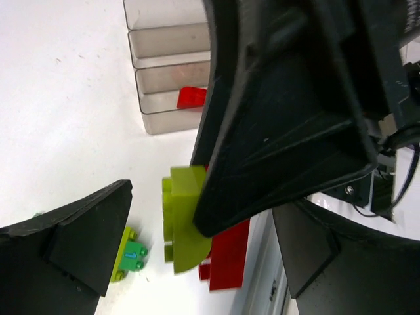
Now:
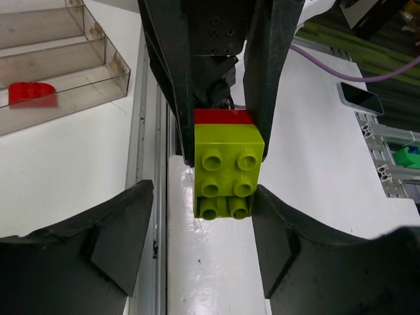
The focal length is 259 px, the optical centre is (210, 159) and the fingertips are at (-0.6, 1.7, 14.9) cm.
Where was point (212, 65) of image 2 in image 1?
[411, 105]
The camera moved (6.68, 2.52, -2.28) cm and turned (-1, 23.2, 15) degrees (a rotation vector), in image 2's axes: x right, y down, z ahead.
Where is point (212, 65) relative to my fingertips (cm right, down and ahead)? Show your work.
In image 1: (411, 105)
Lens distortion: small
With the camera's turn undone = (411, 105) rotated by (1, -23.2, -15) degrees = (262, 81)
Shift in x = 262 − 212 = 50 px
Pixels from centre = 262 − 210 = 52 px
Depth = (focal length × move right − pixels from centre × move ahead) / shift = (259 × 6.68 − 52 × (-2.28)) / 50 = (1730.12 − (-118.56)) / 50 = 1848.68 / 50 = 37.0 cm
Right of the camera ≈ 0.4 cm
Down from the camera ≈ -13.6 cm
From the fingertips = (right, down, depth) − fingertips = (0.4, -13.6, 37.0) − (-0.6, 1.7, 14.9) = (1.0, -15.3, 22.1) cm
Is that point where the fingertips would close? no
